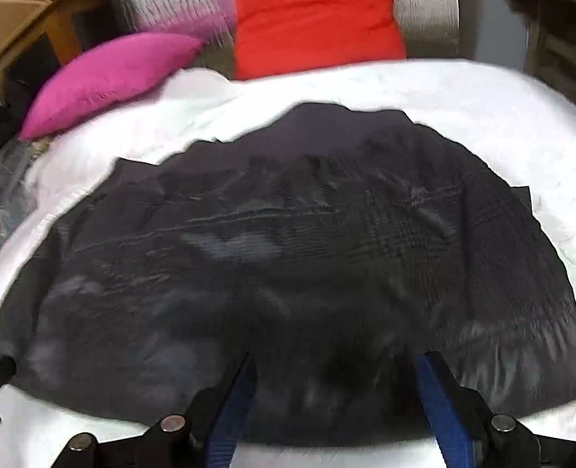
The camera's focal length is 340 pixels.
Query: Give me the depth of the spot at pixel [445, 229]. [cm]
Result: 18 cm.
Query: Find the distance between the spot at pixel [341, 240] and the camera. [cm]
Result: 19 cm.
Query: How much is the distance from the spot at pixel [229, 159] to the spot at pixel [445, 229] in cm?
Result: 21 cm.
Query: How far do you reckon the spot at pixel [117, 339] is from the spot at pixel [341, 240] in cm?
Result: 15 cm.
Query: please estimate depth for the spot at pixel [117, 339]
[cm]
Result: 17 cm.
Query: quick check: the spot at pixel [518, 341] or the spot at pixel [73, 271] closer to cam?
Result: The spot at pixel [518, 341].
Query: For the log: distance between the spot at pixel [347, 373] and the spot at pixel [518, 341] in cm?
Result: 8 cm.
